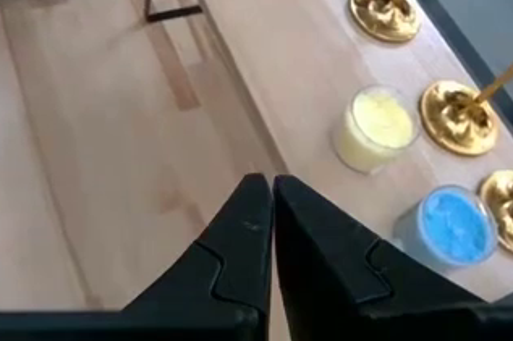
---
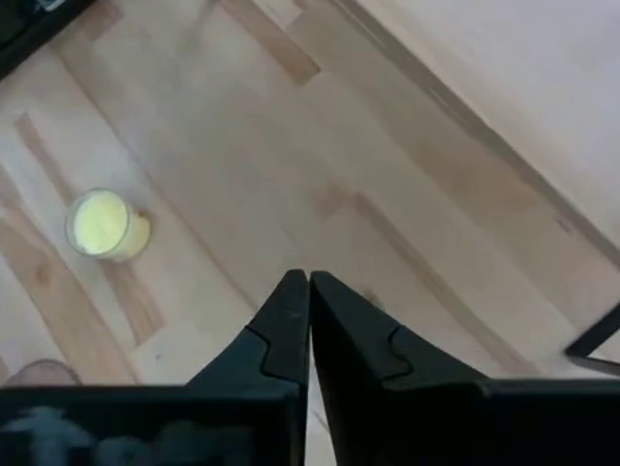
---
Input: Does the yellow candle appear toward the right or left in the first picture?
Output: right
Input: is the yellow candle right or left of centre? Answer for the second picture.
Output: left
